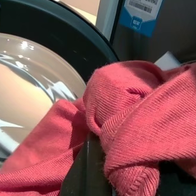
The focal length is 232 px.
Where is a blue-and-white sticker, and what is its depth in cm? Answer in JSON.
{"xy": [144, 2], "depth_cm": 34.4}
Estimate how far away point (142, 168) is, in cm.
7.4
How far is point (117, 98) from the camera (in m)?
0.092
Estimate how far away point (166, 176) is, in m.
0.077
